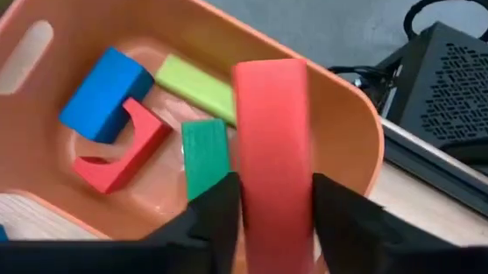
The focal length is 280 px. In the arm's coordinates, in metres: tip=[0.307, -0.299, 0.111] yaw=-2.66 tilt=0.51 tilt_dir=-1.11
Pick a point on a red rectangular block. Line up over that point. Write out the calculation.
Red rectangular block: pixel (271, 158)
Spot straight below the gripper: (278, 181)
Offset right in the image ~ -0.004 m
Offset up in the image ~ 0.008 m
Image right, in the arm's axes = (cos(yaw), sin(yaw)) = (cos(-2.66), sin(-2.66)) = (-0.886, -0.463)
Image up, in the arm's axes = (-sin(yaw), cos(yaw)) = (0.463, -0.886)
Move = offset right * image right + offset up * image up = -0.004 * (-0.886, -0.463) + 0.008 * (0.463, -0.886) = (0.007, -0.005) m
New position = tip + move = (0.307, -0.299) + (0.007, -0.005) = (0.314, -0.304) m
Length of the move = sqrt(0.007**2 + (-0.005)**2) = 0.009 m
Already lined up (within 0.02 m)? 0.009 < 0.02, so yes
